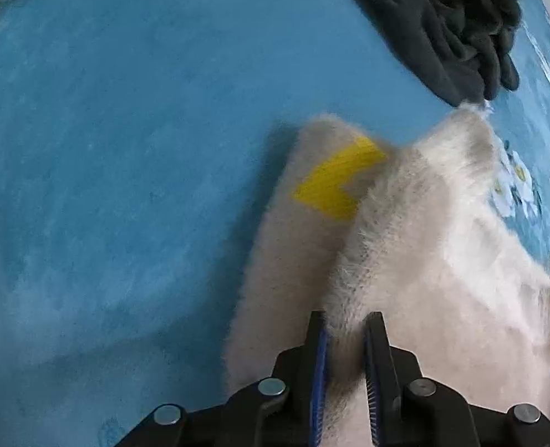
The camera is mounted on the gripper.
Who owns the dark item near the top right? Can't tell from the photo.
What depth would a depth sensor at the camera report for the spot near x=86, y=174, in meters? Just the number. 0.130
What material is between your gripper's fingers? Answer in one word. Fabric
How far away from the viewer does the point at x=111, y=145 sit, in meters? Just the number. 0.137
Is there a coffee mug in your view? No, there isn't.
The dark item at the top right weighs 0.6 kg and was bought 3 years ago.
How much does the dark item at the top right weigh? It weighs 0.6 kg.
